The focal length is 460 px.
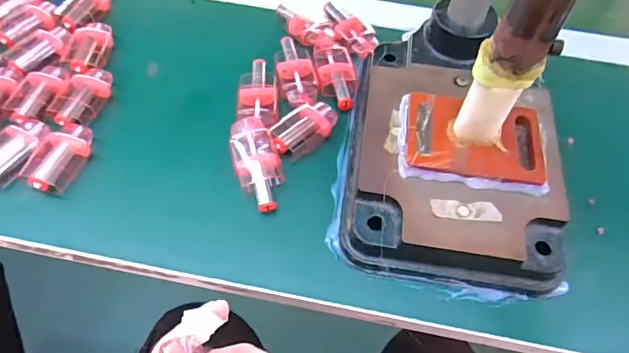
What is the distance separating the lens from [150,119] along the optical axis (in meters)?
0.419

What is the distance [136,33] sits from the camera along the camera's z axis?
454 millimetres

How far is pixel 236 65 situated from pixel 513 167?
0.281m

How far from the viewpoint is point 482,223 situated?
0.317 metres

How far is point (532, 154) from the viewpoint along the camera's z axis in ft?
1.105

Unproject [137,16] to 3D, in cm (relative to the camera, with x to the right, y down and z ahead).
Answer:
(-17.8, -16.1, 46.5)

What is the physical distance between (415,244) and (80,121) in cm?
29.0

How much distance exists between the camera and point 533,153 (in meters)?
0.338

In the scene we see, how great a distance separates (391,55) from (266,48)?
139 millimetres

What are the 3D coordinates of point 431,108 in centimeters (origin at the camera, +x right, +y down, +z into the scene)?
(9.0, -5.2, 35.5)

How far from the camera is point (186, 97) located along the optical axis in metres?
0.439

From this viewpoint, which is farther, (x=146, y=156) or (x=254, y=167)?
(x=146, y=156)

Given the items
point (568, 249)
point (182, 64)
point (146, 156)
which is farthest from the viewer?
point (568, 249)

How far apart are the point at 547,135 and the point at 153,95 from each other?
339 mm

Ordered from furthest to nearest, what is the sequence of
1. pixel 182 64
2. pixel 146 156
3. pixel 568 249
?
pixel 568 249
pixel 182 64
pixel 146 156

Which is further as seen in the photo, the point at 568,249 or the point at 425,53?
the point at 568,249

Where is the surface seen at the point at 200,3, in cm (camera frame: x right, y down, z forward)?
(-12.1, -18.5, 49.2)

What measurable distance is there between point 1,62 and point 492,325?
61.2cm

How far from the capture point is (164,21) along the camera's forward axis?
0.470 meters

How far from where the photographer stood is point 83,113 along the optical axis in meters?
0.390

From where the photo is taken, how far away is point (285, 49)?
0.436m

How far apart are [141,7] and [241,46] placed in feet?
0.353

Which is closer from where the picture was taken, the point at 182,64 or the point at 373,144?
the point at 373,144
